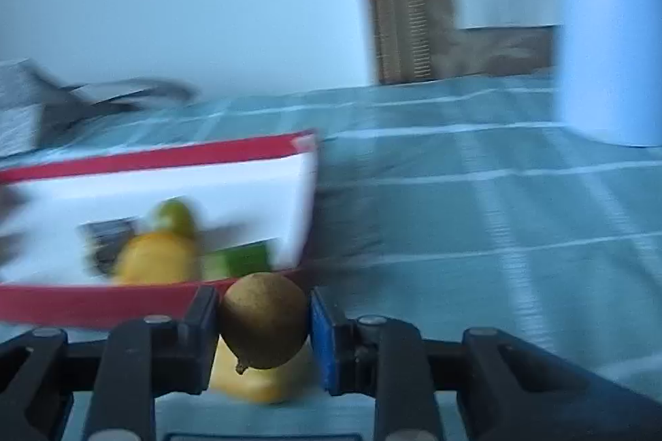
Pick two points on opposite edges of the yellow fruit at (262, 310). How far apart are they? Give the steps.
True size ≈ 2.5 cm
Endpoints: (258, 273), (269, 368)
Apparent size = √((269 - 258)² + (368 - 273)²) = 96 px
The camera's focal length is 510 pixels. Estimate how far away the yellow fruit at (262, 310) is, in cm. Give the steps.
Depth = focal length · true size / apparent size = 510 · 2.5 / 96 = 13.3 cm
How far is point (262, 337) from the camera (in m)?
0.121
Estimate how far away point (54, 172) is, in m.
0.452
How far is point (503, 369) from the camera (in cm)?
7.2
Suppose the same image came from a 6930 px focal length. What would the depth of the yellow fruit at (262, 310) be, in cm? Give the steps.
Depth = focal length · true size / apparent size = 6930 · 2.5 / 96 = 180.5 cm
